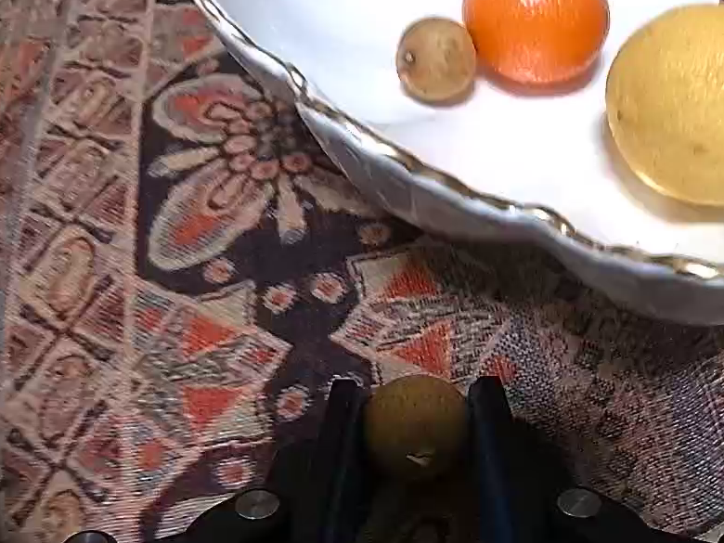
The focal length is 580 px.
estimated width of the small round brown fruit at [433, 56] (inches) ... 0.9
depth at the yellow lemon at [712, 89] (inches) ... 4.5
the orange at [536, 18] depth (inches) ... 6.2
